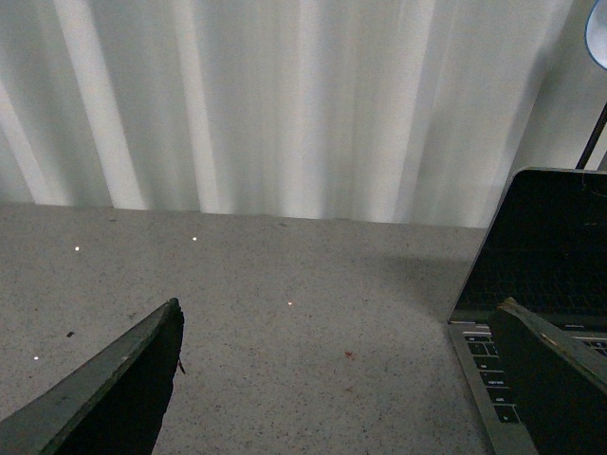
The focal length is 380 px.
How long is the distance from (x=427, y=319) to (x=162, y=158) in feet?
1.541

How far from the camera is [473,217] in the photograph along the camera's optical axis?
635 millimetres

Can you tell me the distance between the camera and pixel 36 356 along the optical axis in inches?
14.89

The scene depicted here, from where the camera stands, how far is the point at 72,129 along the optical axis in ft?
1.979

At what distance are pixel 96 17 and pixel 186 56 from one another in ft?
0.401

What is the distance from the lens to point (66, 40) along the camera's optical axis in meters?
0.507

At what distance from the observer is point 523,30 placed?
48.5cm

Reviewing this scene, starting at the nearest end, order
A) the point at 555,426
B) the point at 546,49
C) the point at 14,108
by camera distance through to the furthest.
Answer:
the point at 555,426, the point at 546,49, the point at 14,108

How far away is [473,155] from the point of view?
59.9 cm

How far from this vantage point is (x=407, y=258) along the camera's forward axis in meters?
0.556

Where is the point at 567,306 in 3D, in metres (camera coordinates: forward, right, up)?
(0.408, 0.288, -0.080)

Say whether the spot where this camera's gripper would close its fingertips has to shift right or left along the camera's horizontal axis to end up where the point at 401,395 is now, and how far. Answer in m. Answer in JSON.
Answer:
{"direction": "right", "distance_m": 0.085}

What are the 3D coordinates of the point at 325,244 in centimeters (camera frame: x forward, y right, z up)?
(58.0, 3.4, -1.6)

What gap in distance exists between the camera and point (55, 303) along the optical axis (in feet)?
1.455

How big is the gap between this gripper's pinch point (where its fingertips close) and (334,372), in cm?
30.3

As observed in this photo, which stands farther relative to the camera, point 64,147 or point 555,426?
point 64,147

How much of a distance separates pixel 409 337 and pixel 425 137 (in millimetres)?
307

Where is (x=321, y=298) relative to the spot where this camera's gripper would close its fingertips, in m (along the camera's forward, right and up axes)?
(0.372, 0.013, -0.059)

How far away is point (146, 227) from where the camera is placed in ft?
1.967

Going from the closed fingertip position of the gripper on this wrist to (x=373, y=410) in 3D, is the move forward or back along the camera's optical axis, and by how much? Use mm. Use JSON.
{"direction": "forward", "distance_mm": 243}

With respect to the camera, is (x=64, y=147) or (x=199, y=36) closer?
(x=199, y=36)

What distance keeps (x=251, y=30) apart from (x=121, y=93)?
0.211 meters

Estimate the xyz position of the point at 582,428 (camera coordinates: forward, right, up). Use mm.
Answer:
(72, 53, -37)

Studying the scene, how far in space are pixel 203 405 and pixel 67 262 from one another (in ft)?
1.023

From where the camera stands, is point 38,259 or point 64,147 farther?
point 64,147

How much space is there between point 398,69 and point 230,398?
45.3 centimetres

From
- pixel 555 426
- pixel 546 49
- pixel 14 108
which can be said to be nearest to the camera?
pixel 555 426
